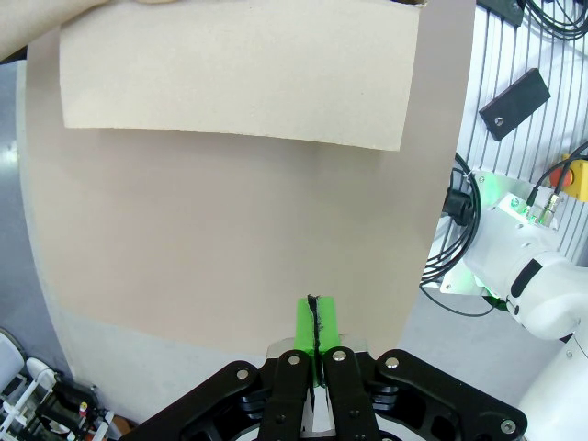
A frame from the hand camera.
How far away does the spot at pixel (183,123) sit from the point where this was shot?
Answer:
~260 mm
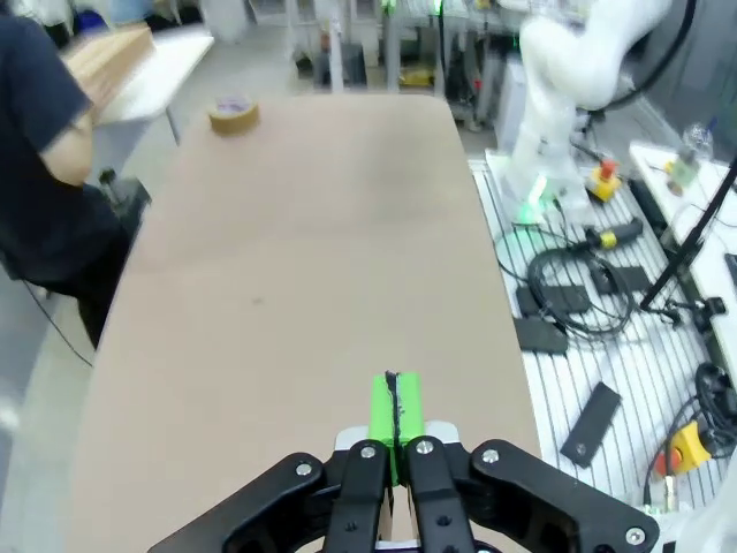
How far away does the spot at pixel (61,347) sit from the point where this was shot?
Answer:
~1485 mm
